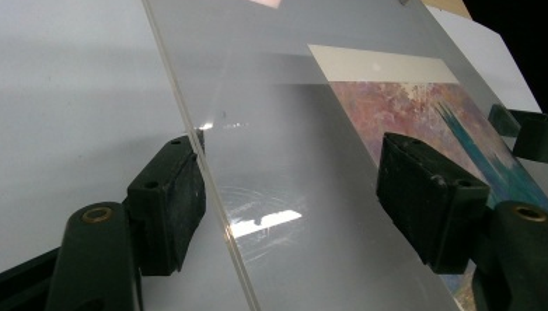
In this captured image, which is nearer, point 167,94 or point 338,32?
point 167,94

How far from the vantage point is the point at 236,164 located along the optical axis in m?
0.125

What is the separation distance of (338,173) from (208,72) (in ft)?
0.257

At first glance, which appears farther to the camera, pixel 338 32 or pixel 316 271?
pixel 338 32

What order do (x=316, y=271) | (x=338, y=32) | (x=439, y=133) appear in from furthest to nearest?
(x=338, y=32) > (x=439, y=133) > (x=316, y=271)

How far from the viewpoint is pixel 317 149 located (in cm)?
15.4

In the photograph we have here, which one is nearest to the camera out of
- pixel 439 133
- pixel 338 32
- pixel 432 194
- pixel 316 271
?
pixel 432 194

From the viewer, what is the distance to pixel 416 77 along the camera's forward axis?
0.589 feet

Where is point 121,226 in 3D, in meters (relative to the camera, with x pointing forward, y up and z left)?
(0.062, -0.015, 0.031)

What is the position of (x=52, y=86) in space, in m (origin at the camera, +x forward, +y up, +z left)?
(0.100, 0.023, 0.074)

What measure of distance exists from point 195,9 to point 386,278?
0.498 feet

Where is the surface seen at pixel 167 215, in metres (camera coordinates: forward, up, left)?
(0.069, -0.014, 0.024)

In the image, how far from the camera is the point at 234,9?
15.8 cm

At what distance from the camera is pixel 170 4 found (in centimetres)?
13.7

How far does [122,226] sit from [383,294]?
0.111 meters

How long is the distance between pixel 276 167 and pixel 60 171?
0.262ft

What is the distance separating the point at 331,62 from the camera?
139mm

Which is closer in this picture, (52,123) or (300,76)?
(52,123)

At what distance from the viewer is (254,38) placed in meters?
0.159

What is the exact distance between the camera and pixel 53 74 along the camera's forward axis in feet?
0.333

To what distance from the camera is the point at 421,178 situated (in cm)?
7.9

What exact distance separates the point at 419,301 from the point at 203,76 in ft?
0.460

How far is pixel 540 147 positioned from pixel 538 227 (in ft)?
0.491
